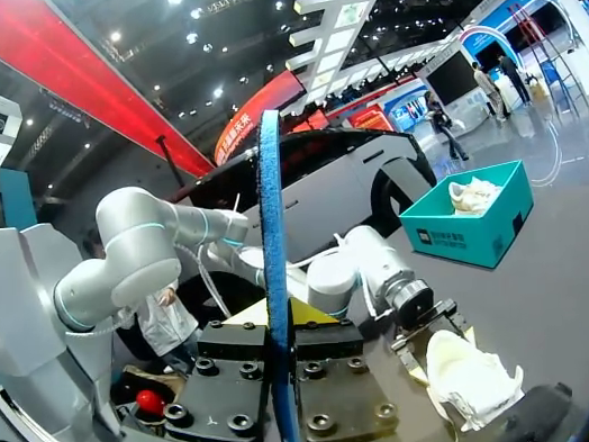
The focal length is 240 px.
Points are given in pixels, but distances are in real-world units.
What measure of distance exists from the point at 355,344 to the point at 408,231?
0.745 meters

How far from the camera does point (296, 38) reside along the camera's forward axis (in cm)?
511.9

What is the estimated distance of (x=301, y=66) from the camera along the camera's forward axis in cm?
617.0

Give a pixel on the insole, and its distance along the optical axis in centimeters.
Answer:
(275,292), 8.7 centimeters

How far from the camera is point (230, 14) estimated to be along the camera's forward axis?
3.662 m

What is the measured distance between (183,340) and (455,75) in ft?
25.549

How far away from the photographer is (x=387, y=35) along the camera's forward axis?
5.752 metres

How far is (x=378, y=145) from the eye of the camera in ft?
9.069

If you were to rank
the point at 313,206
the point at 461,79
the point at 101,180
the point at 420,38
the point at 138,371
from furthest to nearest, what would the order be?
the point at 420,38 > the point at 101,180 > the point at 461,79 > the point at 313,206 > the point at 138,371

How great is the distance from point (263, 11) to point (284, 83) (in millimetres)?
2311

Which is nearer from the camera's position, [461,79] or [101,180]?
[461,79]

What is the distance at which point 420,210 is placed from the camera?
759 millimetres

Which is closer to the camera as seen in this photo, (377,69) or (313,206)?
(313,206)

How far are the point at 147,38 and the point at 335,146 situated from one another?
4585 mm

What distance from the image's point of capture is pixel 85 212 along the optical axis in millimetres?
4867

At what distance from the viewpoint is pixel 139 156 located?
5307 millimetres

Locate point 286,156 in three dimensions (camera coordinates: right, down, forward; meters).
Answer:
(-0.094, -0.744, 2.697)

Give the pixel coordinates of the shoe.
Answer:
[472,376]

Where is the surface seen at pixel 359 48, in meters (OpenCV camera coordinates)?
(2.257, -5.686, 6.228)
